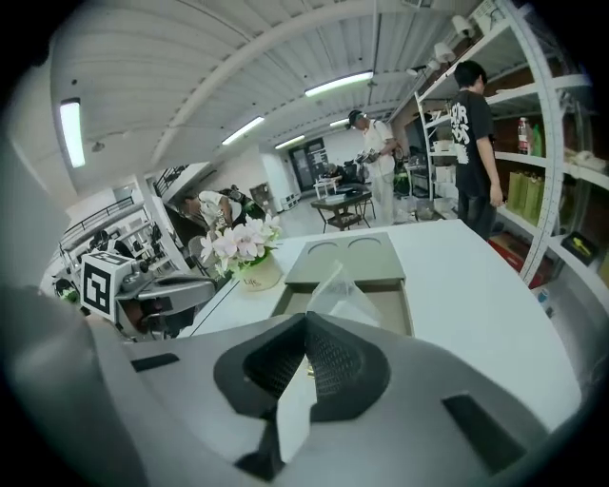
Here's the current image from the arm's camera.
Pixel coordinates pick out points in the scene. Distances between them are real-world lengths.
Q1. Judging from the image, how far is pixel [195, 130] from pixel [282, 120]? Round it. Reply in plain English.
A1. The distance is about 2.3 meters.

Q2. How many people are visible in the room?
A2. Three people

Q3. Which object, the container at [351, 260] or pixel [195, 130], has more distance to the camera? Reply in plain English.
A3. Pixel [195, 130] is further.

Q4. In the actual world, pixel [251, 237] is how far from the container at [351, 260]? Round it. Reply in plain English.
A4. Estimated: 0.2 meters.

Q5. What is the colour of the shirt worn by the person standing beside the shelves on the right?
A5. Black

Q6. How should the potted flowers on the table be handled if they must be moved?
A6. Hold the pot, not the petals.

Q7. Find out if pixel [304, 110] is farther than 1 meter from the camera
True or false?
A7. True

